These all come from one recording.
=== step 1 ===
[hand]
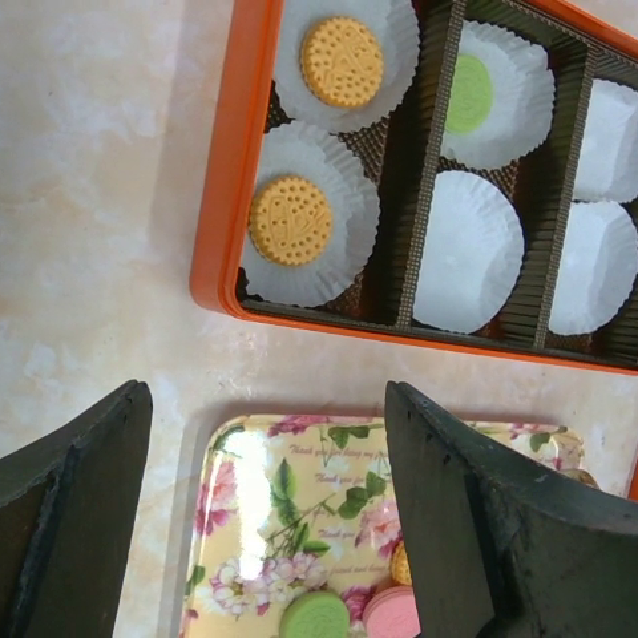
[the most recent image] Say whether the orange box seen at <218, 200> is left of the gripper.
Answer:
Yep
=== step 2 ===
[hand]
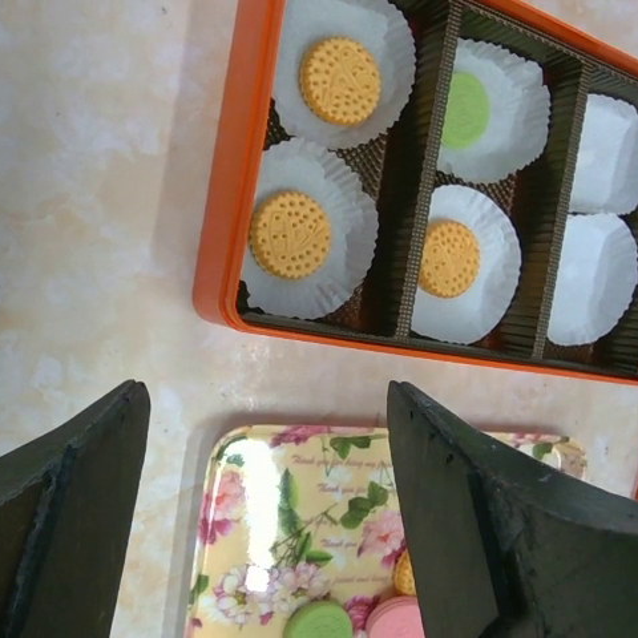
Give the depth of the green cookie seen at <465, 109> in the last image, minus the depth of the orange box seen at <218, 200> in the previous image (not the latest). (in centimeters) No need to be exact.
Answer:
8
